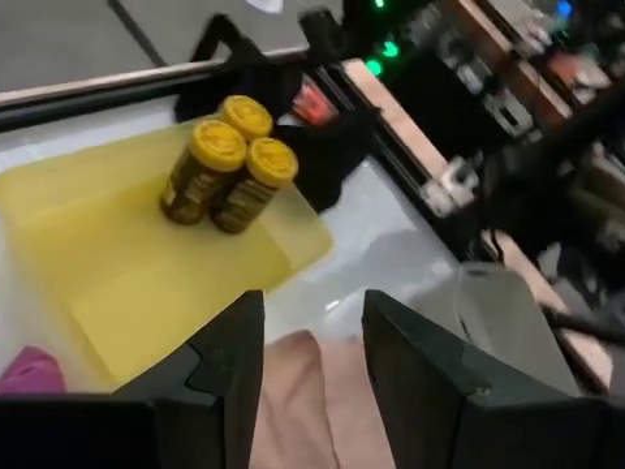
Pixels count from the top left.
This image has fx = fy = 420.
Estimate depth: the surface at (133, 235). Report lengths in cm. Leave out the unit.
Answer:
39.2
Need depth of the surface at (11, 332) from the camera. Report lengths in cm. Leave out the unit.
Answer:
30.1
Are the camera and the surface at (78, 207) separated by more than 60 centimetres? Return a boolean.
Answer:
False
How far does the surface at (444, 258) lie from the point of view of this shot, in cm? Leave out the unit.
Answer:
65.3
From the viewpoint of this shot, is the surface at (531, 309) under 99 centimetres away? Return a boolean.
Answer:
True
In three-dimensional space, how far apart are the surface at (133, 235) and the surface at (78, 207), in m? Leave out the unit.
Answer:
0.055
